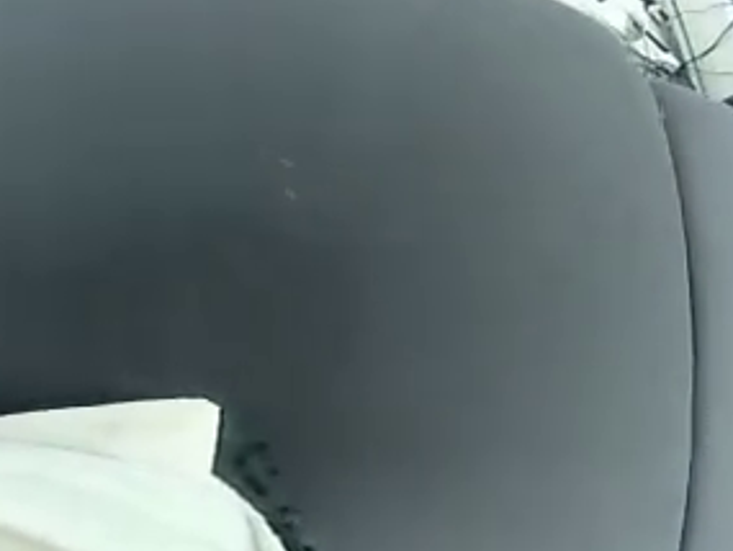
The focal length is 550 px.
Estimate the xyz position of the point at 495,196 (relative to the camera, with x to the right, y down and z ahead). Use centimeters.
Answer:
(5.0, -3.2, 20.7)

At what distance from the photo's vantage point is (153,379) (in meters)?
0.16

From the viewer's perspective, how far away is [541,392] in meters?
0.20

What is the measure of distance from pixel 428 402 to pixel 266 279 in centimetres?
6.9

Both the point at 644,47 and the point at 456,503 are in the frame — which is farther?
the point at 644,47

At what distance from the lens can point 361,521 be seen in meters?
0.17

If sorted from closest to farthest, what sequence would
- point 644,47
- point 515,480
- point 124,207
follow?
1. point 124,207
2. point 515,480
3. point 644,47

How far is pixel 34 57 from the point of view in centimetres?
16.3

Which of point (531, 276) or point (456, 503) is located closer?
point (456, 503)

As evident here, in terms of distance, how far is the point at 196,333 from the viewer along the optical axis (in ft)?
0.54

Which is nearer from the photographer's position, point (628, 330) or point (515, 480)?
point (515, 480)

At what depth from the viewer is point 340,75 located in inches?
7.73

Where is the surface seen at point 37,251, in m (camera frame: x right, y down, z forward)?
(-0.104, -0.013, 0.152)

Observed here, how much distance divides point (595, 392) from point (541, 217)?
0.07 meters

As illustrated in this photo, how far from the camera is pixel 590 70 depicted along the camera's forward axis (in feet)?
0.79

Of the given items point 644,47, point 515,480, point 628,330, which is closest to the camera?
point 515,480

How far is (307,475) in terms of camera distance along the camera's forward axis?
16.6cm

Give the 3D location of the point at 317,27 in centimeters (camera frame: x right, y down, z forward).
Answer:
(-1.6, -9.9, 19.8)

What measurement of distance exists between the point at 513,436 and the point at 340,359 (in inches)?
2.87

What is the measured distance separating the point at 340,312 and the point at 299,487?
5.9 centimetres

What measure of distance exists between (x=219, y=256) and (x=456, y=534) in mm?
128

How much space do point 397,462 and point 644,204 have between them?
0.556 ft

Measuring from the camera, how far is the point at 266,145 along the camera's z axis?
18.2cm
